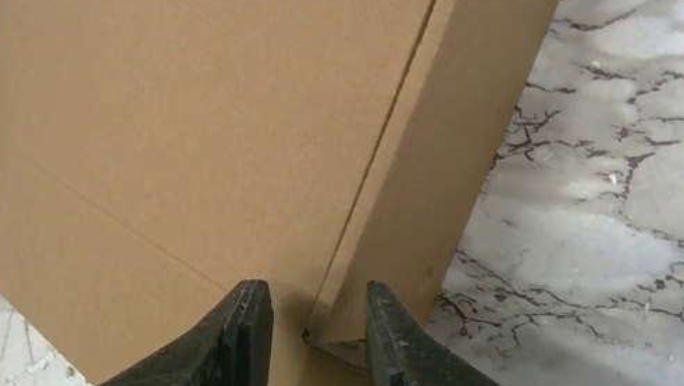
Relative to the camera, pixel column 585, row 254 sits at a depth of 18 cm.
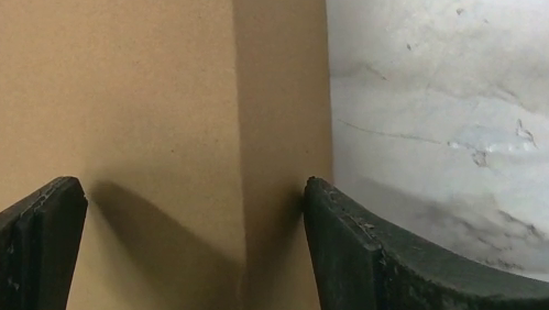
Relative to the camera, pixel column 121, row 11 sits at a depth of 14 cm.
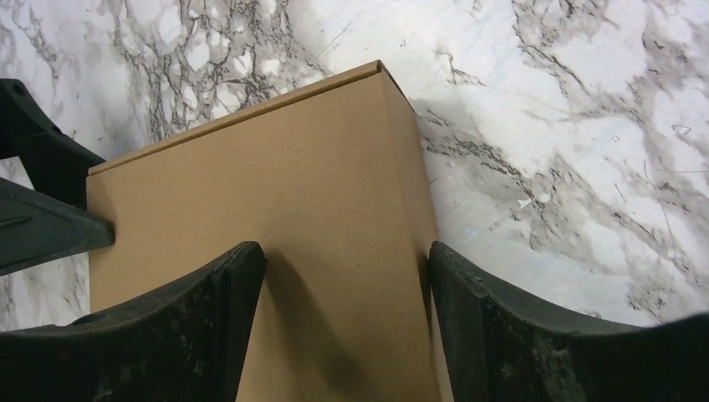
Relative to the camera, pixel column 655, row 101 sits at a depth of 16 cm.
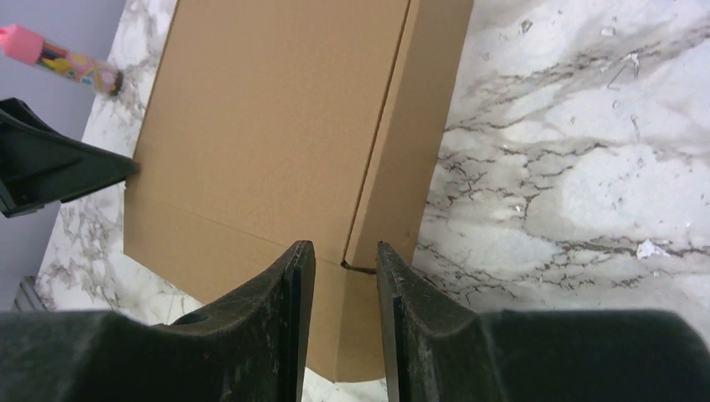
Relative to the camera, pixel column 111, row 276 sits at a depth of 44 cm.
